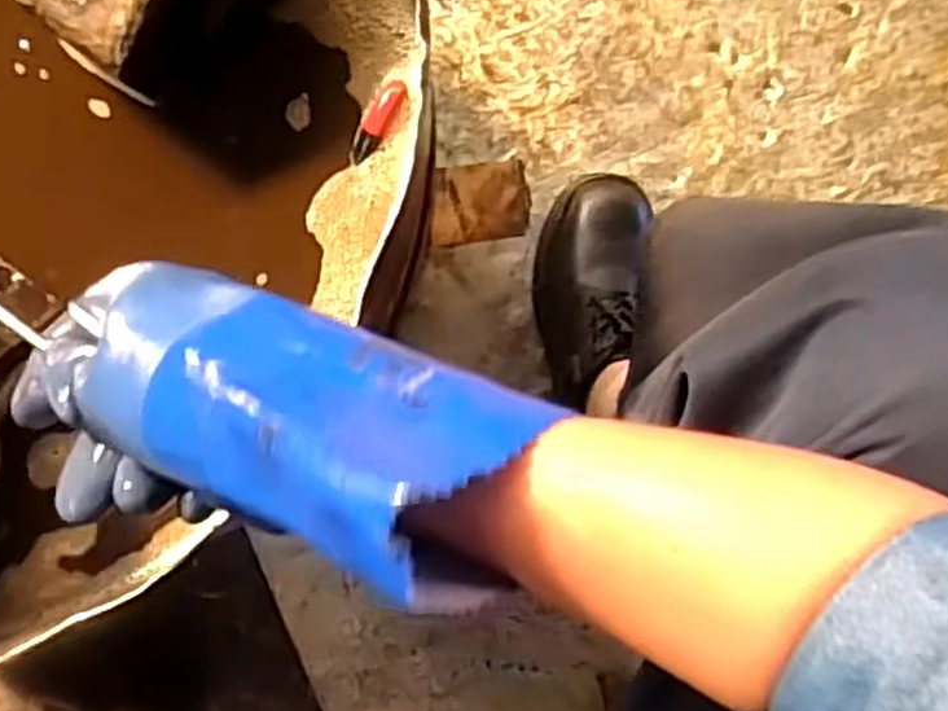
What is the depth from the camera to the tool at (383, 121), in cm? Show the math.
Opposite edges: (400, 80), (357, 164)
Actual size parallel to the image plane ≈ 4.6 cm
Apparent size = sqrt((400 - 357)^2 + (164 - 80)^2) = 94 px
Focal length ≈ 940 px
Distance = focal length * actual size / apparent size = 940 * 4.6 / 94 = 46.0 cm
